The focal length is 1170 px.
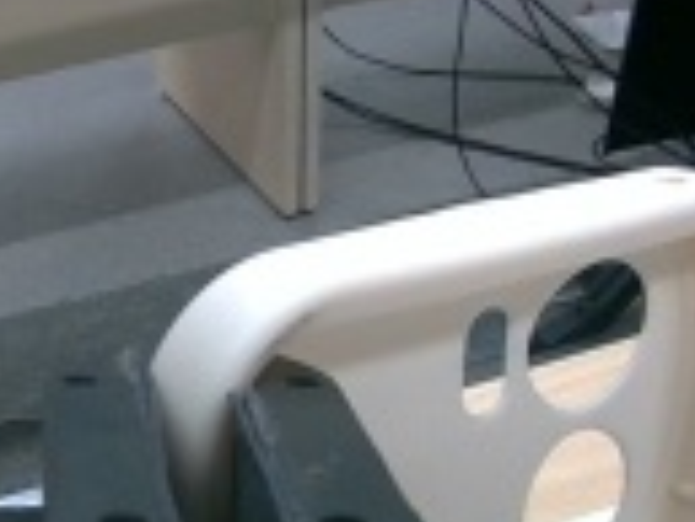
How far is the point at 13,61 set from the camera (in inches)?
62.77

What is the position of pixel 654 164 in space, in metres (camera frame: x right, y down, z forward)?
(0.438, -0.138, 1.900)

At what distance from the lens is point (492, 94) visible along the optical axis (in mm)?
2281

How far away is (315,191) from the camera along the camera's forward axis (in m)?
1.931

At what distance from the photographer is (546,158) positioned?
2062mm

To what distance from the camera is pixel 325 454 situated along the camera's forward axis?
8.9 cm

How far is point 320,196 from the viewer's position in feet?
6.445

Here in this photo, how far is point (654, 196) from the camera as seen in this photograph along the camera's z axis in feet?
0.523

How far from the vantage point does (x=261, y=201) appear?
1991mm

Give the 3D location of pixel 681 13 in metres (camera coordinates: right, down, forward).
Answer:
(0.392, -0.298, 1.588)

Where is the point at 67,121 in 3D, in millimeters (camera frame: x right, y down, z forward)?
(-550, -276, 2267)

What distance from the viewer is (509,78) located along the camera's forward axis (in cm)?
234.0
